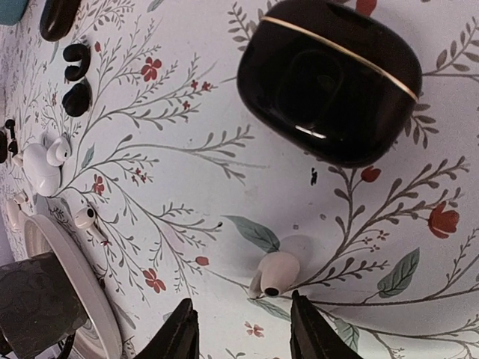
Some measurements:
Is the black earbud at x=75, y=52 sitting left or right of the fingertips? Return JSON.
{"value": "left"}

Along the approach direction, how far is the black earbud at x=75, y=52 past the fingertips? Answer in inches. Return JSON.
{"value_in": 3.8}

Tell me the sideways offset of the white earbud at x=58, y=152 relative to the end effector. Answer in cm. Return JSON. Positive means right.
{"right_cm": -13.9}

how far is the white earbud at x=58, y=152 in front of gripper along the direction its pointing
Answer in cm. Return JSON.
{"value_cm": 9.2}

